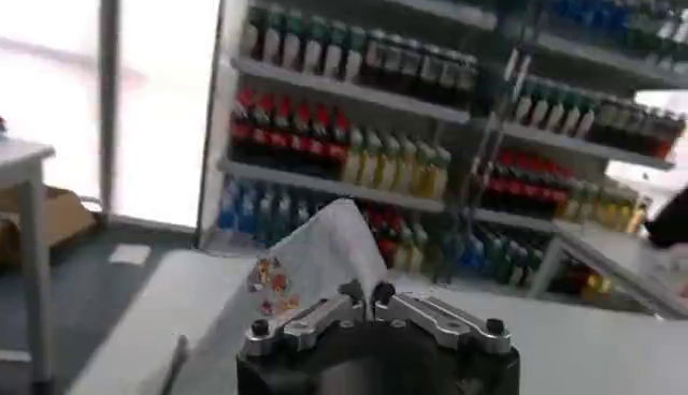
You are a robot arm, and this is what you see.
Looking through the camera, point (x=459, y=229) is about 1.4 m away.
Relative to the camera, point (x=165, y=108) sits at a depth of 1.8 m.
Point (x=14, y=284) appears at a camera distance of 1.4 m.
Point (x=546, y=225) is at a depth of 1.5 m.
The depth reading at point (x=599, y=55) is 1.3 m.
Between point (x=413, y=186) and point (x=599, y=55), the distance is 0.9 m.
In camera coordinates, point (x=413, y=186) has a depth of 1.4 m.
